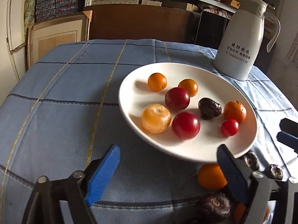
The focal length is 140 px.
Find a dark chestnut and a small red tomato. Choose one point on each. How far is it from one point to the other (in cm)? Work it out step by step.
Dark chestnut: pixel (209, 107), depth ≈ 22.0 cm
Small red tomato: pixel (229, 127), depth ≈ 20.9 cm
Gap in the image plane ≈ 4.6 cm
Depth gap = 22.0 - 20.9 = 1.1 cm
Distance = √(gap in the image plane² + depth gap²) = √(4.6² + 1.1²) = 4.7 cm
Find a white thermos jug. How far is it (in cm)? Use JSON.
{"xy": [242, 43], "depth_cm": 35.4}
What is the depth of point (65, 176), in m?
0.129
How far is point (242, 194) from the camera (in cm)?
6.2
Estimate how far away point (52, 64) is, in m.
0.297
